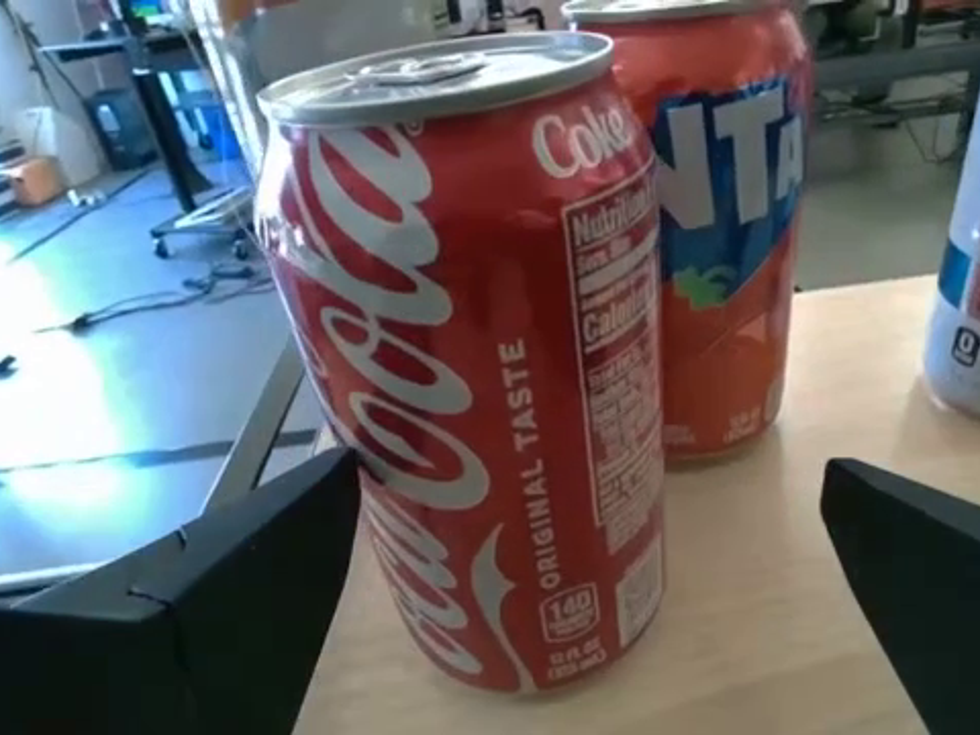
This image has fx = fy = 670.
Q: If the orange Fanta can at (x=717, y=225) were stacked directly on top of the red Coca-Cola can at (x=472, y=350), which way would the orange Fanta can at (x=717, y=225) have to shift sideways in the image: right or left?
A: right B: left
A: B
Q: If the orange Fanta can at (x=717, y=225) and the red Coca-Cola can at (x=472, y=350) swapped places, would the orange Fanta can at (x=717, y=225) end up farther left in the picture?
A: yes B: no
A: A
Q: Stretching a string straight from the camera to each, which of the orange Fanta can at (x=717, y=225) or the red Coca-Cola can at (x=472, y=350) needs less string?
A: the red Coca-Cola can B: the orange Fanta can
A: A
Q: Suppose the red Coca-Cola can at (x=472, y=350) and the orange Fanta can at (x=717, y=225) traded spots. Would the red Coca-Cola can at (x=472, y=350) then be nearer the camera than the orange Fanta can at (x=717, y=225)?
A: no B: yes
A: A
